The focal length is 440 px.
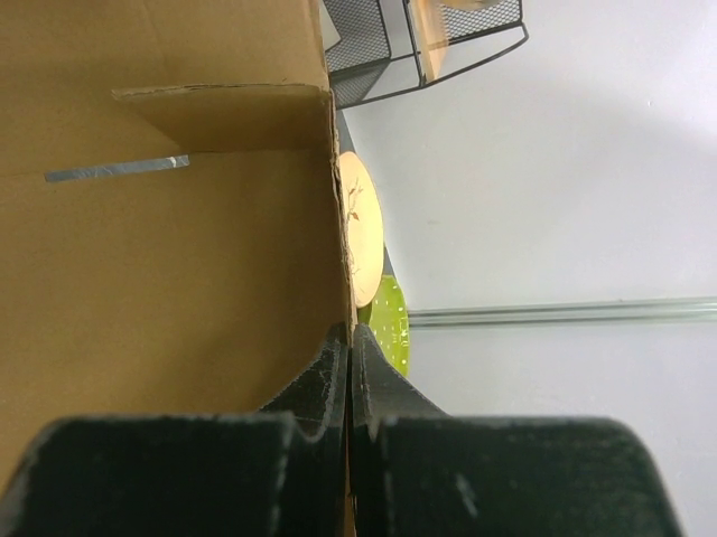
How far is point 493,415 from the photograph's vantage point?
2.200ft

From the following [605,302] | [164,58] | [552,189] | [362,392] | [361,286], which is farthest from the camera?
[605,302]

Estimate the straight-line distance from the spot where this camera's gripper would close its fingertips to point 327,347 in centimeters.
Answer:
3.3

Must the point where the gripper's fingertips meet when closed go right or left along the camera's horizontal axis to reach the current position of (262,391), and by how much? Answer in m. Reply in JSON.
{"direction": "left", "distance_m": 0.035}

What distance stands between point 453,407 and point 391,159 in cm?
40.9

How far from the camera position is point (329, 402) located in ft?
0.27

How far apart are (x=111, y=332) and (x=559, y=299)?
0.76 m

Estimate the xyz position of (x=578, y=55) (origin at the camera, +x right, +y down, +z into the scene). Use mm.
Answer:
(277, -267, 540)

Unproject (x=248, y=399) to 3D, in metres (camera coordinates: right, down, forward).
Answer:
(-0.042, 0.051, 0.172)

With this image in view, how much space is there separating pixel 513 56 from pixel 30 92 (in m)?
0.56

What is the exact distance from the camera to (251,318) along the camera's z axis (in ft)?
0.58

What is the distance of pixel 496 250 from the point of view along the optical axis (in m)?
0.75

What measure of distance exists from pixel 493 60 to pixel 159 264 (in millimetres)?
545

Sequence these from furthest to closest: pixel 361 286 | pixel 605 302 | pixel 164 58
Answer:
pixel 605 302 → pixel 361 286 → pixel 164 58

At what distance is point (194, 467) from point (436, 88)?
648 millimetres

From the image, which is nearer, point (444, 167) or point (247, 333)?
point (247, 333)

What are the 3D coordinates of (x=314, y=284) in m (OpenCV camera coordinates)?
(-0.017, 0.006, 0.178)

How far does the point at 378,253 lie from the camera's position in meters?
0.65

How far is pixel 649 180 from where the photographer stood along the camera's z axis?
2.000 ft

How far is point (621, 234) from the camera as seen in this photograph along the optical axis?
2.199 ft

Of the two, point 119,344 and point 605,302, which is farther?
point 605,302

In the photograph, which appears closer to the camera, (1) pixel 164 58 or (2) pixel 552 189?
(1) pixel 164 58

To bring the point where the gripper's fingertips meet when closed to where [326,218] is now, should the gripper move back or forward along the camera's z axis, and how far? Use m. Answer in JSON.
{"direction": "forward", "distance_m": 0.028}

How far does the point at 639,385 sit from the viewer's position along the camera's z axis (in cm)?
63.9

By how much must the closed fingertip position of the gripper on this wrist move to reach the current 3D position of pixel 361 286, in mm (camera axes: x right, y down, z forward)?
(9, 3, 438)

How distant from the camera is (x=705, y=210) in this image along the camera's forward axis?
61.5 cm

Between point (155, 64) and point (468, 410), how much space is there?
662mm
